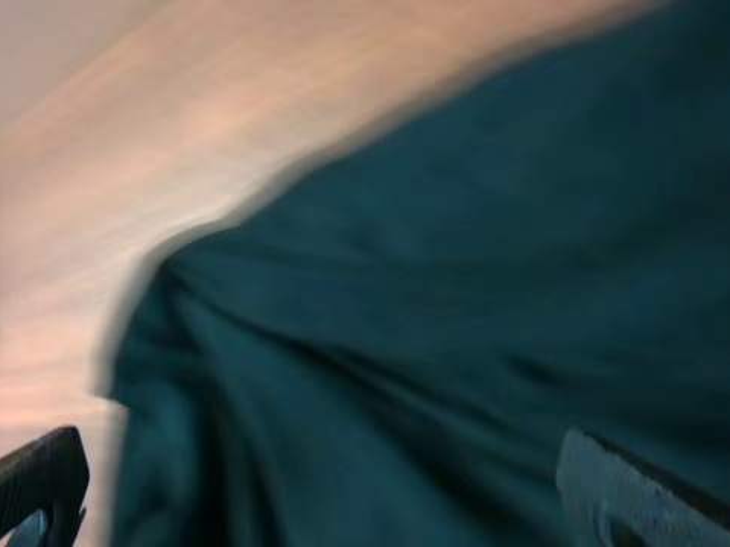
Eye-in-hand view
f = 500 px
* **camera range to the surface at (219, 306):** 31.9 cm
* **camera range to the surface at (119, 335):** 37.0 cm
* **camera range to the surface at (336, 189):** 29.5 cm
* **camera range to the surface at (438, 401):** 23.5 cm
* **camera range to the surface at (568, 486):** 9.6 cm
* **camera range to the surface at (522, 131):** 24.5 cm
